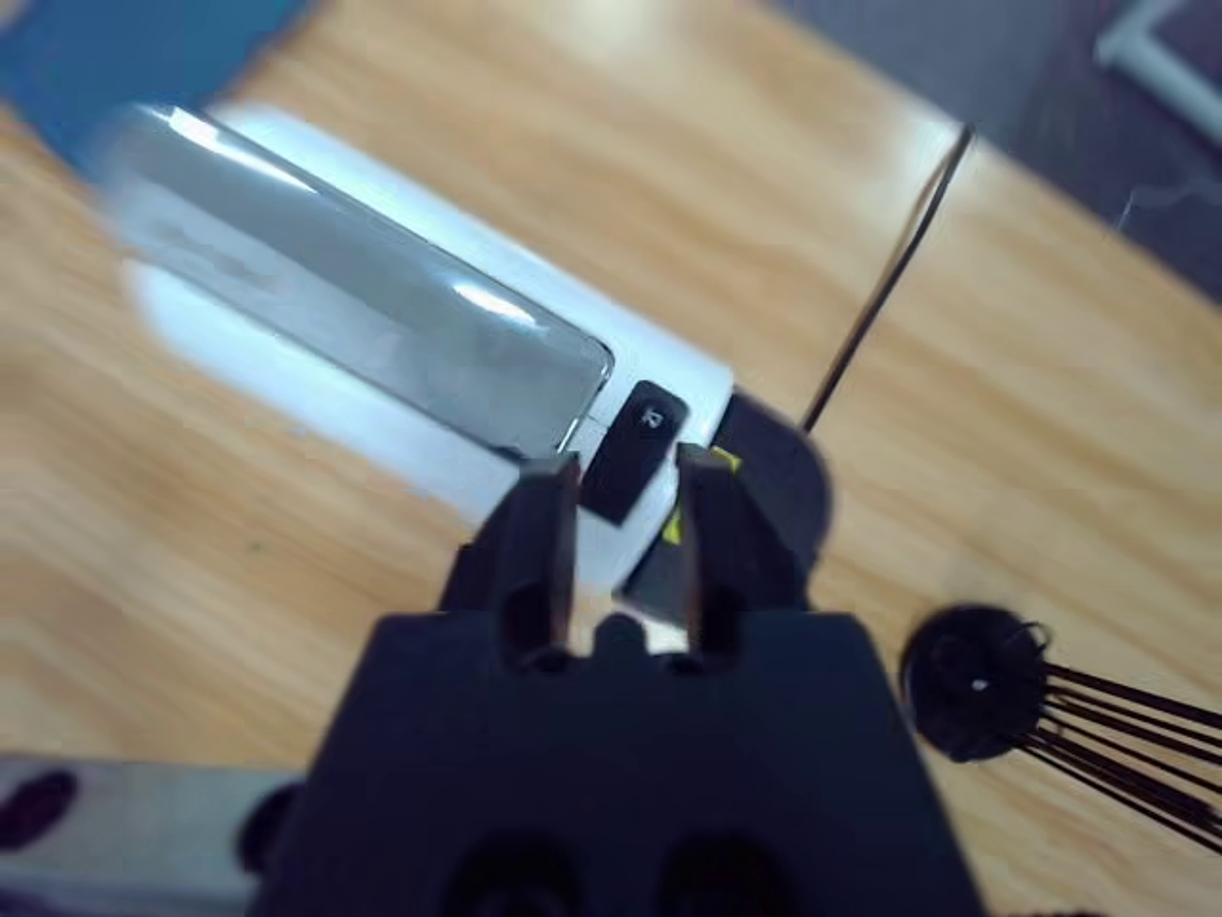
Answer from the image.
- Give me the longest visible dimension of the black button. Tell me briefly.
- 4.6 centimetres end to end.
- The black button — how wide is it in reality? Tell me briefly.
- Approximately 1.9 centimetres.
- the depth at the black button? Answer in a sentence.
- The black button sits about 18.2 centimetres away.
